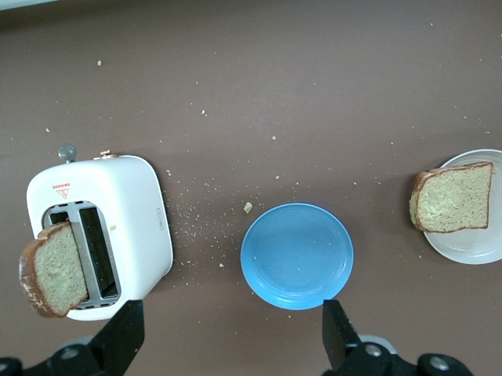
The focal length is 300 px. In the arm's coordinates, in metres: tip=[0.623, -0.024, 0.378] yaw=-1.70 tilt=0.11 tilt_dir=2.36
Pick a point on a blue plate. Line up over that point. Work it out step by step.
Blue plate: pixel (296, 255)
Where the gripper would land: (262, 188)
Gap right in the image ≈ 0.060 m
Gap up in the image ≈ -0.123 m
Image right, in the arm's axes = (cos(yaw), sin(yaw)) = (cos(-1.70), sin(-1.70)) = (-0.129, -0.992)
Image up, in the arm's axes = (-sin(yaw), cos(yaw)) = (0.992, -0.129)
Move = gap right · image right + gap up · image up = 0.060 · (-0.129, -0.992) + (-0.123) · (0.992, -0.129) = (-0.130, -0.044) m
Goal = tip + move = (0.623, -0.024) + (-0.130, -0.044) = (0.493, -0.068) m
Length of the move = √((-0.130)² + (-0.044)²) = 0.137 m
Lined up already (within 0.02 m)? 0.137 ≥ 0.02, so no
